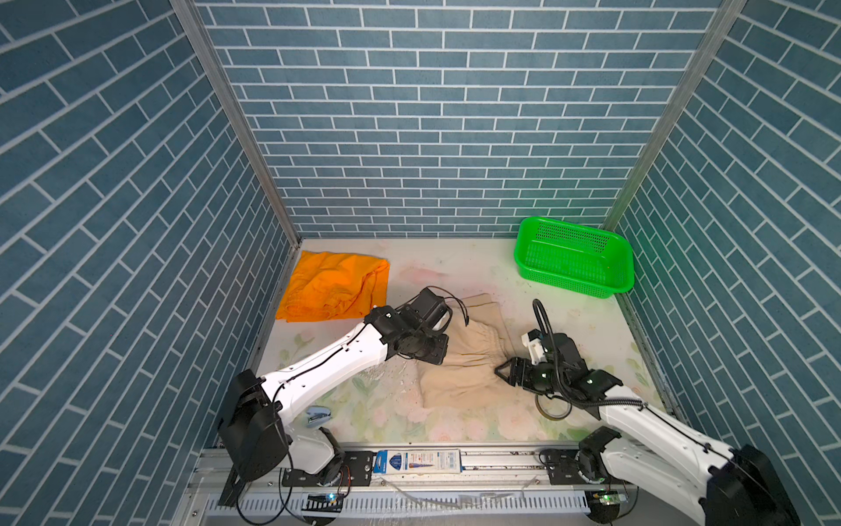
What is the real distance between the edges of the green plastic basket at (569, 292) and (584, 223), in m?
0.283
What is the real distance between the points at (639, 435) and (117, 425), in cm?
89.6
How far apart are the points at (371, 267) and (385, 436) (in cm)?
52.5
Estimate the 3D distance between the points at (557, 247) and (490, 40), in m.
0.726
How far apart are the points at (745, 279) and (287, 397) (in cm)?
91.4
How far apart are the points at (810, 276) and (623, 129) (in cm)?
58.1
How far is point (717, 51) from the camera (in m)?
0.774
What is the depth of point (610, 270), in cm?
114.9
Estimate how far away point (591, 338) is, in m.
0.986
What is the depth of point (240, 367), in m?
0.947
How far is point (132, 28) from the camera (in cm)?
61.3
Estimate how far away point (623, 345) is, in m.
0.972
